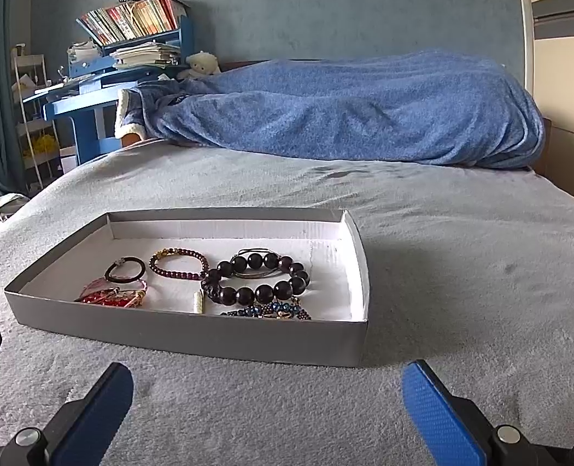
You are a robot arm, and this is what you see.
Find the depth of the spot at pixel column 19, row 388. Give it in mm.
159 millimeters

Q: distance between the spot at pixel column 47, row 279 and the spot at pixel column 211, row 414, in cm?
22.7 centimeters

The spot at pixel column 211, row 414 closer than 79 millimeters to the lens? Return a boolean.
False

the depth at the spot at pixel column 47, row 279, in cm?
26.6 centimeters

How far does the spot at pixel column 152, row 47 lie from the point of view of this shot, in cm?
114.7 centimeters

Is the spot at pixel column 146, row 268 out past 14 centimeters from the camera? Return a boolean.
True

